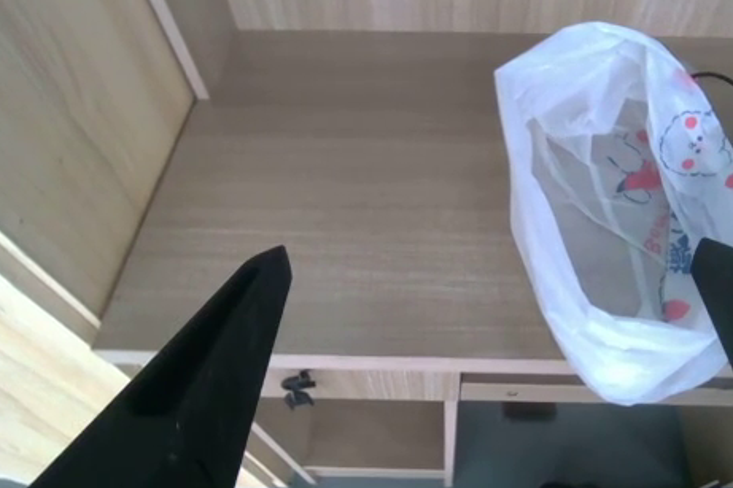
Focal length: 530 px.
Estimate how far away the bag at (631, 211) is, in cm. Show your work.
Actual size: about 34.0 cm
Opposite edges: (565, 29), (695, 386)
Apparent size = sqrt((695 - 565)^2 + (386 - 29)^2) = 380 px
Distance from the camera = focal length * actual size / apparent size = 530 * 34.0 / 380 = 47.4 cm
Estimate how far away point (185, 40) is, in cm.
57.0
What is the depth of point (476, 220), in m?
0.535
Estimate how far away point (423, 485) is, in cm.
108.7
